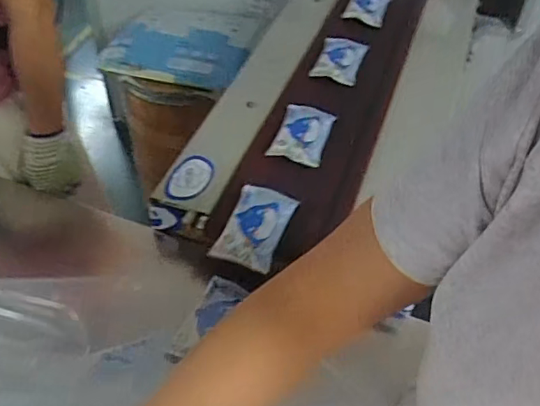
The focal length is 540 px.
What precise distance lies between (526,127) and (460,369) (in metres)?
0.121

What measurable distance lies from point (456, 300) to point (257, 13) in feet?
5.302

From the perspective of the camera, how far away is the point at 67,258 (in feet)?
4.005

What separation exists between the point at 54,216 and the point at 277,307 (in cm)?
85.4

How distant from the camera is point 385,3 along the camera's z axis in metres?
1.297

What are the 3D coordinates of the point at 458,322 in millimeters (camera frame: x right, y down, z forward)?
(98, 62, 276)

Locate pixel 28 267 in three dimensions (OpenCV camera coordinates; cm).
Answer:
(-53.2, 14.3, 119.3)

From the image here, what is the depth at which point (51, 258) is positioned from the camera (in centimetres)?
120.1

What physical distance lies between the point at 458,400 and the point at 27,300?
0.354 meters

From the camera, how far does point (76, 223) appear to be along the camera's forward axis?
3.732 feet

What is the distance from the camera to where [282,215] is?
31.67 inches

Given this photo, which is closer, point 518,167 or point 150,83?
point 518,167

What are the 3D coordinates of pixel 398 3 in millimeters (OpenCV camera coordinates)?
(328, -508, 1360)

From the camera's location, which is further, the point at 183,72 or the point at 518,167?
the point at 183,72

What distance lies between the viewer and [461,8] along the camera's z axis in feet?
4.715

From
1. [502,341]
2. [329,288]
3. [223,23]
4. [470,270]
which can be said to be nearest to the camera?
[502,341]

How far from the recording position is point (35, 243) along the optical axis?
1144 mm

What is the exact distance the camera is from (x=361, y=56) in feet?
3.690

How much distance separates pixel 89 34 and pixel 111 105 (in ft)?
1.185

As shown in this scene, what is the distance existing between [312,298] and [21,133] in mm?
698

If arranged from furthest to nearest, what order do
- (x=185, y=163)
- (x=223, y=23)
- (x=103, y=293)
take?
(x=223, y=23), (x=103, y=293), (x=185, y=163)

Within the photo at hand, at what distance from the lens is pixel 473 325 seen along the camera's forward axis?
26.6 centimetres

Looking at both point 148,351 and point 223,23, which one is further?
point 223,23
